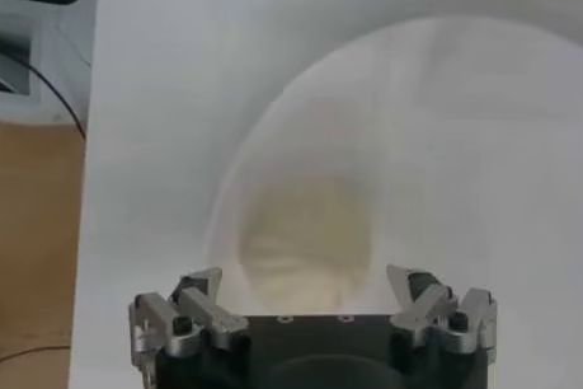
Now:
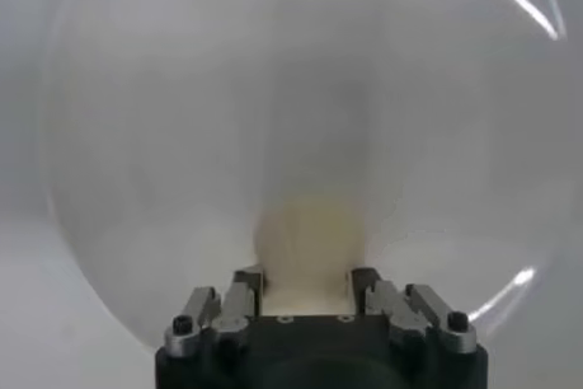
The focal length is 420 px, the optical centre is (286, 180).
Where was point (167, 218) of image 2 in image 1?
hidden
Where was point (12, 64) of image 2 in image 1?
[181, 186]
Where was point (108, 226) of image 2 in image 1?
hidden
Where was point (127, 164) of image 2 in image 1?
[268, 283]
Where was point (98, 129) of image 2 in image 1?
[247, 250]
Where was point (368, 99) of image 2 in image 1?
[489, 246]
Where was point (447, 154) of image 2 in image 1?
[558, 302]
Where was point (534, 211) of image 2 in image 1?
out of view
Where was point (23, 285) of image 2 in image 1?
hidden
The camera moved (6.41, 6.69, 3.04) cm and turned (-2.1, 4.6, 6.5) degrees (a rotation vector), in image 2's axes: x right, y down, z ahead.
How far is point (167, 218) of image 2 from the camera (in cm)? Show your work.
Match in image 1: hidden, so can't triangulate
Estimated depth ≈ 24.4 cm
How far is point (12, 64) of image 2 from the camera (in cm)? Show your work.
Match in image 1: (181, 186)
Lens distortion: small
Without the rotation = (181, 186) rotated by (2.1, -4.6, -6.5) degrees = (145, 185)
Parallax in x = 145 − 12 = 133 px
Pixels from centre = 145 − 286 = -141 px
Depth = (focal length × move right − pixels from centre × move ahead) ÷ parallax = (420 × 6.41 − (-141) × 3.04) ÷ 133 = (2692.2 − (-428.64)) ÷ 133 = 3120.84 ÷ 133 = 23.5 cm
